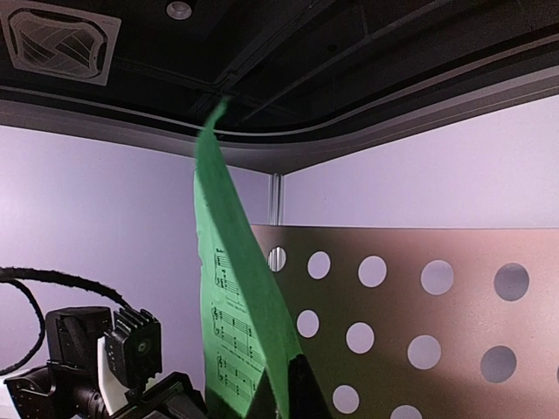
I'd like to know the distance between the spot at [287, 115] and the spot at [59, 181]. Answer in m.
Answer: The distance of the spot at [287, 115] from the spot at [59, 181] is about 3.04 m.
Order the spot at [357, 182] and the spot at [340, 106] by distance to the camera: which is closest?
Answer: In the depth comparison of the spot at [357, 182] and the spot at [340, 106], the closer one is the spot at [357, 182].
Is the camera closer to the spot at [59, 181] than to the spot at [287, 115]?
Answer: Yes.
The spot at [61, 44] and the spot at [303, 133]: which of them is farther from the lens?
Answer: Comparing how far the spot at [61, 44] and the spot at [303, 133] are from the camera, the farther is the spot at [303, 133].
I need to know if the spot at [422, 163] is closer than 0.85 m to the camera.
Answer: Yes.
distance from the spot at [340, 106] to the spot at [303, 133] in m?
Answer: In the real scene, the spot at [340, 106] and the spot at [303, 133] are separated by 0.51 m, point to point.
